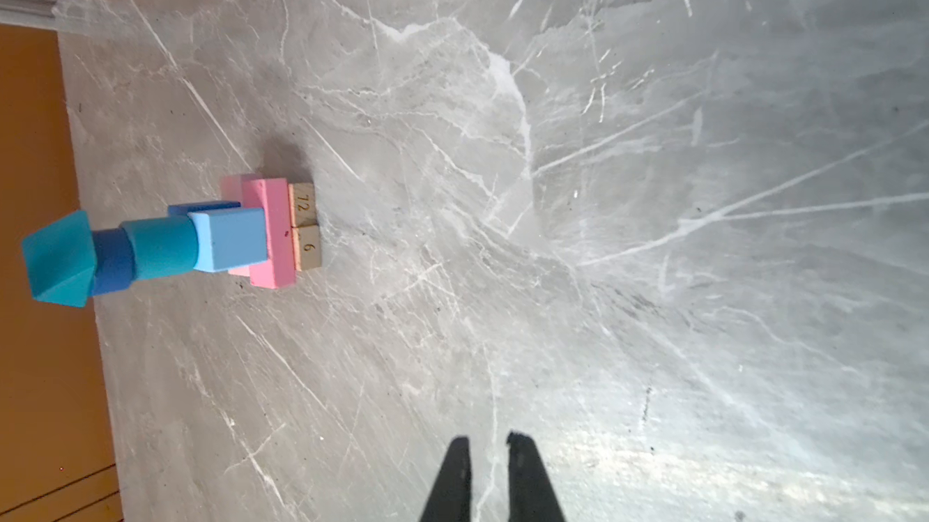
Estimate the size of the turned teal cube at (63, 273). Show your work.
Real size ≈ 3.7 cm
Endpoints: (53, 223), (70, 306)
Apparent size = √((70 - 53)² + (306 - 223)²) = 85 px
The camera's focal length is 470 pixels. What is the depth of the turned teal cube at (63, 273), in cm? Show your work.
Distance = focal length × real size / apparent size = 470 × 3.7 / 85 = 20.5 cm
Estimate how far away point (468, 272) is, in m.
0.22
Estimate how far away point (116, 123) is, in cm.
52.5
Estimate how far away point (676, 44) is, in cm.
15.6
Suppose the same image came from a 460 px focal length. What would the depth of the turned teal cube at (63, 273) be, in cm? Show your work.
Distance = focal length × real size / apparent size = 460 × 3.7 / 85 = 20.0 cm
